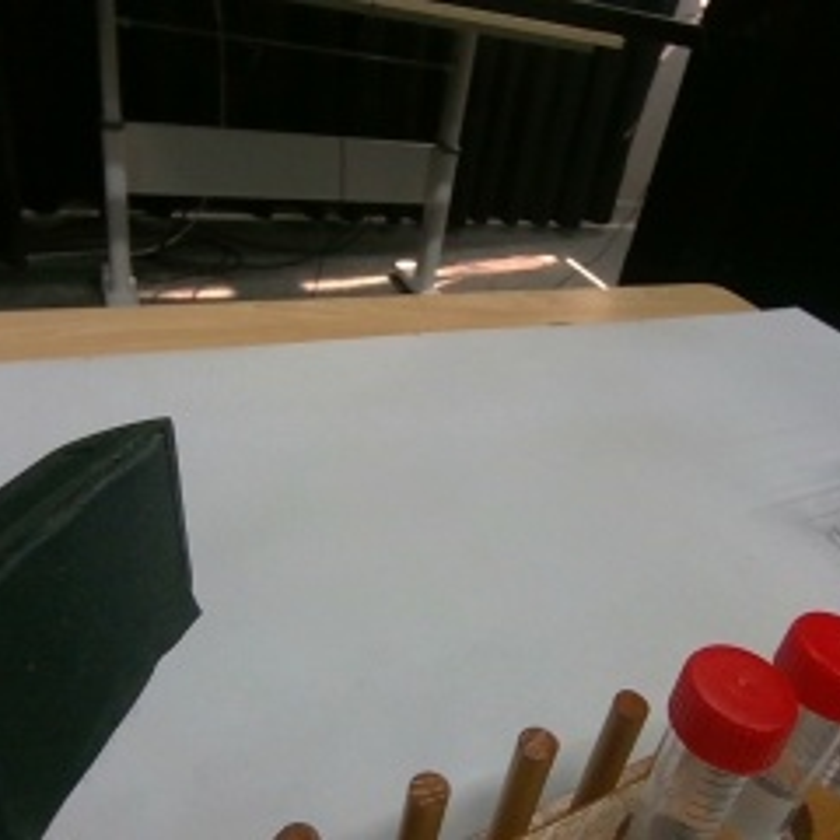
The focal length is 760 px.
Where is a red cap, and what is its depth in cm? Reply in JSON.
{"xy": [729, 708], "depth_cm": 13.1}
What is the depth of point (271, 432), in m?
0.387
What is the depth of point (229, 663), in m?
0.269
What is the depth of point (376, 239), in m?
2.303
